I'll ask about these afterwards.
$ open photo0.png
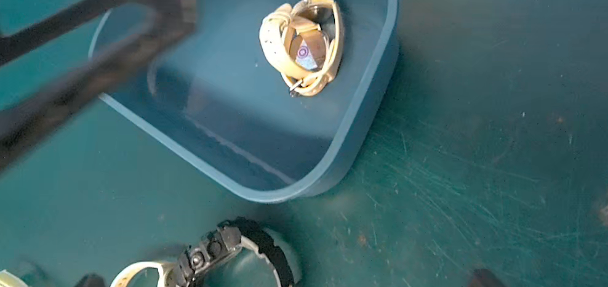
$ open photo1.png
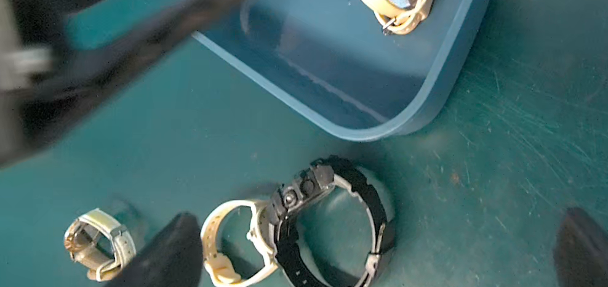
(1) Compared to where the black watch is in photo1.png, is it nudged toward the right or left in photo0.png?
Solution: Left.
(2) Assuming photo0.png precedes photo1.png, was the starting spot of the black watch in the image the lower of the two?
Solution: Yes.
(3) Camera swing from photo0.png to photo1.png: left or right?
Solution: Left.
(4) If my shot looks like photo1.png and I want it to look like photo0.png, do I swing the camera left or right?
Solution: Right.
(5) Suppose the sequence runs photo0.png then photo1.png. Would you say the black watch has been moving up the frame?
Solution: Yes.
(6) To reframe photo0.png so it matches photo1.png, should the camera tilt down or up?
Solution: Down.
